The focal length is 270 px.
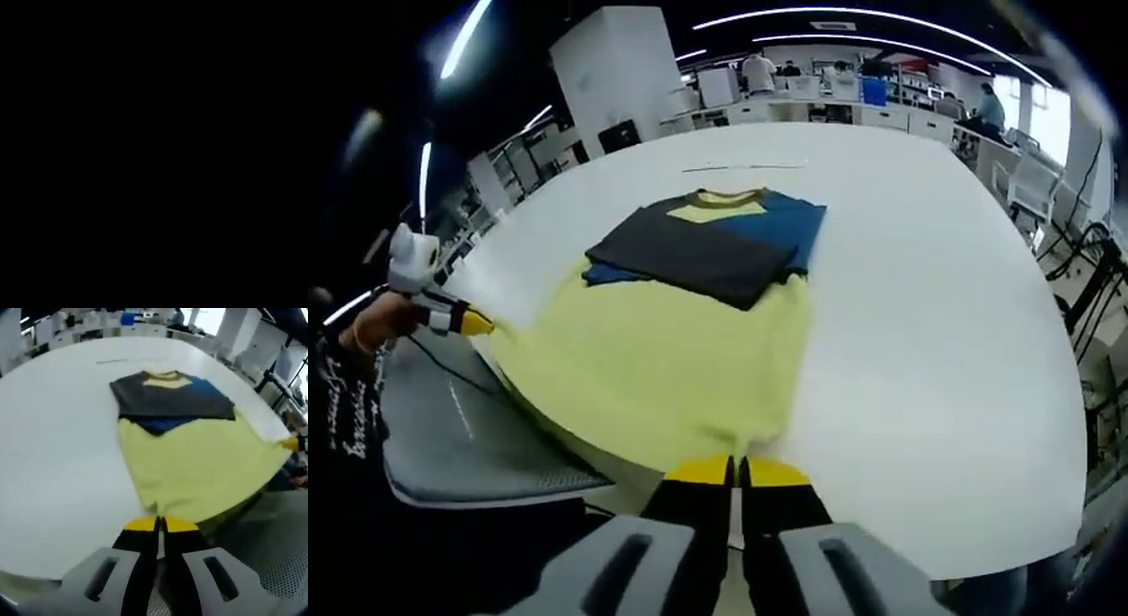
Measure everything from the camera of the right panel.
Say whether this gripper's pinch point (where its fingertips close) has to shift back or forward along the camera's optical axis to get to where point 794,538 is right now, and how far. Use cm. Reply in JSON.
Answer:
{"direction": "back", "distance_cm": 7.4}

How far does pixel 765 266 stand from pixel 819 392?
0.14 metres

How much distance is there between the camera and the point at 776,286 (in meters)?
0.26

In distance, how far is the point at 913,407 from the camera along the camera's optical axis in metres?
0.16

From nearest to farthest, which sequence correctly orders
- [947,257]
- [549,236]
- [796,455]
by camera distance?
[796,455] < [947,257] < [549,236]

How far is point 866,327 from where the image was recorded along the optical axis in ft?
0.69

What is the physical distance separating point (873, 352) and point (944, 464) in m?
0.11

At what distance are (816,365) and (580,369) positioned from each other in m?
0.21

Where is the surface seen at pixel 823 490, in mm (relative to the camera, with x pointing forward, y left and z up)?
(141, -57, -102)

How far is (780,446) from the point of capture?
16.5 cm

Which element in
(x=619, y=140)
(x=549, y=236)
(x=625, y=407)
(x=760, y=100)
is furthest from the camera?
(x=619, y=140)

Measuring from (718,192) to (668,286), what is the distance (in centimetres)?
23.9

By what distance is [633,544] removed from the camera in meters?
0.05

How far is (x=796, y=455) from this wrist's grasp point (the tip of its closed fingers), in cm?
5.3

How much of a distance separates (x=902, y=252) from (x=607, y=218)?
52.1cm

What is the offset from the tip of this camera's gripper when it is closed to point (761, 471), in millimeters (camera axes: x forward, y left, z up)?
(-34, 0, 0)

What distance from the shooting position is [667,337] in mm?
242

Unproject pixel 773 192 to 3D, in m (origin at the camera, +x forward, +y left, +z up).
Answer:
(0.382, -0.065, 0.212)

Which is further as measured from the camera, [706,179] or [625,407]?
[706,179]

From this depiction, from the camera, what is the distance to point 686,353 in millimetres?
226

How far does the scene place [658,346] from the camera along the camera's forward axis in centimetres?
23.6

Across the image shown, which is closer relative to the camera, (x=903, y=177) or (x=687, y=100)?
(x=903, y=177)

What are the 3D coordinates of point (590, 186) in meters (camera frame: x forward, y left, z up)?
(0.747, 0.490, 0.490)

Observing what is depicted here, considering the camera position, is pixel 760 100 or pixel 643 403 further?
pixel 760 100

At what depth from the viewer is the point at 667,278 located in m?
0.29

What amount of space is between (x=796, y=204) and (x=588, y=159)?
11.506ft

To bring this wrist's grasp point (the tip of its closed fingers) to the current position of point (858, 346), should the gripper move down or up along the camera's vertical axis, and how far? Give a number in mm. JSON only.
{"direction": "up", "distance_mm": 41}
